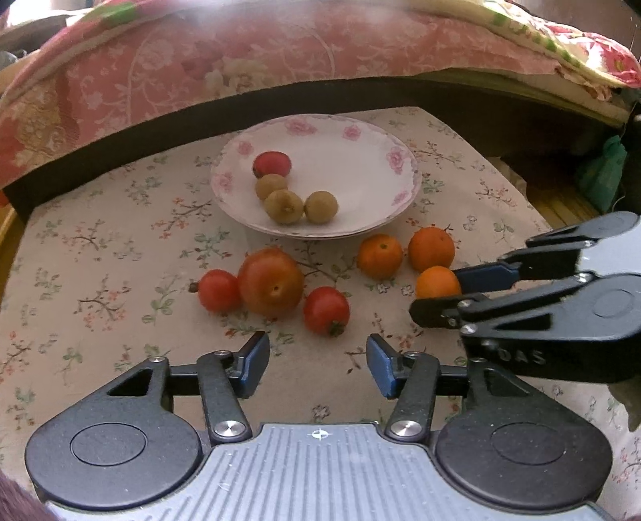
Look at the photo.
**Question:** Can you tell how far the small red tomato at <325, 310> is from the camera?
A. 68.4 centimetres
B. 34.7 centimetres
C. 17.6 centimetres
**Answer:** C.

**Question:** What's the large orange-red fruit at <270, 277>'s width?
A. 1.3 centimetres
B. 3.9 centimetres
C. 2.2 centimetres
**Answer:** B.

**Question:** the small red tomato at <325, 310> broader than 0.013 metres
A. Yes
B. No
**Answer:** A.

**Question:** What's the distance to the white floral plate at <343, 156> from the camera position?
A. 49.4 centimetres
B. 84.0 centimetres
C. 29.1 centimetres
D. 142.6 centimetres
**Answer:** C.

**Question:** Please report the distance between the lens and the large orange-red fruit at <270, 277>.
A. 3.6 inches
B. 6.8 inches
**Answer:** B.

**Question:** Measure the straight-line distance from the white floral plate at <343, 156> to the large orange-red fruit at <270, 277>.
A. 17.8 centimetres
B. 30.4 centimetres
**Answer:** A.

